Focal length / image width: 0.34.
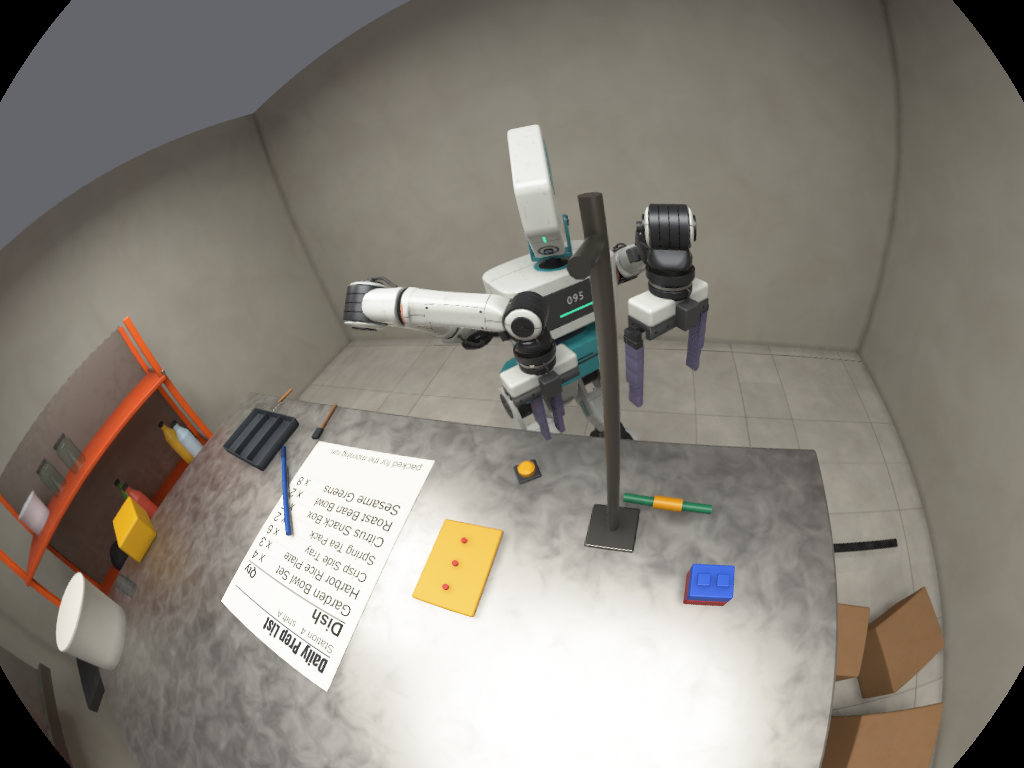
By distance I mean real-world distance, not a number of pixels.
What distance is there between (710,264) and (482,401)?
1685mm

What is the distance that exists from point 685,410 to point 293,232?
3463mm

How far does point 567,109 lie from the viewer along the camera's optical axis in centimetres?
149.7

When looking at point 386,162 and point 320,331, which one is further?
point 320,331

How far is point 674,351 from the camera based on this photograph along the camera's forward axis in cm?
219.1

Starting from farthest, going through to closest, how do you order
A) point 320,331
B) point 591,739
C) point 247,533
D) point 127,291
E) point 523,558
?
point 320,331 → point 127,291 → point 247,533 → point 523,558 → point 591,739

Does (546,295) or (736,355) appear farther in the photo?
(736,355)

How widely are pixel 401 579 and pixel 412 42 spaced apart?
2602 millimetres

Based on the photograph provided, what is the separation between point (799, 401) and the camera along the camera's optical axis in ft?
5.225

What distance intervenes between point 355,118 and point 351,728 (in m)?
2.969

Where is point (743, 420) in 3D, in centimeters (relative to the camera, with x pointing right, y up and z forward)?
(126.5, -19.9, 163.2)

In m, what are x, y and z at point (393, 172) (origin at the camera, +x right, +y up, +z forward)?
(-0.826, 1.474, 2.055)

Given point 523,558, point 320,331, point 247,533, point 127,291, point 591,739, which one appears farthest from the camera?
point 320,331

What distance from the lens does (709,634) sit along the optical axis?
39.1 centimetres

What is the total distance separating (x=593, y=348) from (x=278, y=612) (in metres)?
1.044

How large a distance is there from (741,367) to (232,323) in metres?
3.747

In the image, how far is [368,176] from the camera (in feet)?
6.953

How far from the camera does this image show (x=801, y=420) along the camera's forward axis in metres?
1.499

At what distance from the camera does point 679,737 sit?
10.94 inches

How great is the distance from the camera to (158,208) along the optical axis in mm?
1378

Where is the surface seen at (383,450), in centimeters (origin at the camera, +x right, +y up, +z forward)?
(-34.0, -17.6, 87.8)

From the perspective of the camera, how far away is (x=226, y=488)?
89.0cm
